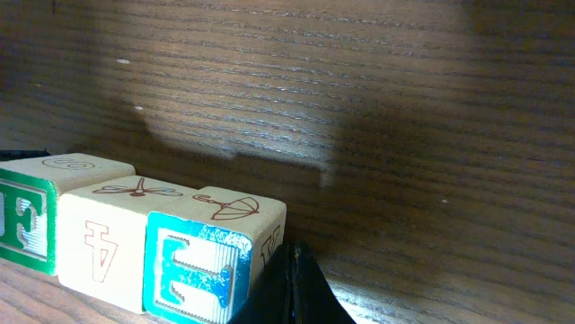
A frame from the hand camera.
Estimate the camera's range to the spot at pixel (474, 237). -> In camera coordinates, the spot at pixel (474, 237) has a depth of 8.2 centimetres.
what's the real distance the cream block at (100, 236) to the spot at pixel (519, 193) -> The straight-line distance between the cream block at (100, 236) and the spot at pixel (519, 193) is 11.4 centimetres.
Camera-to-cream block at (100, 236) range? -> From the lens, the cream block at (100, 236) is about 7.9 centimetres away.
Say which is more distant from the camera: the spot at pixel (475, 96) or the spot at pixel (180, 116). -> From the camera's viewpoint, the farther of the spot at pixel (475, 96) and the spot at pixel (180, 116) is the spot at pixel (180, 116).
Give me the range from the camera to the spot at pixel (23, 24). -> Along the camera's viewing axis, the spot at pixel (23, 24) is 11.7 centimetres out.
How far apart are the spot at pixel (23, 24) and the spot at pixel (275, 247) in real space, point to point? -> The segment joining the spot at pixel (23, 24) and the spot at pixel (275, 247) has a length of 13.4 centimetres.
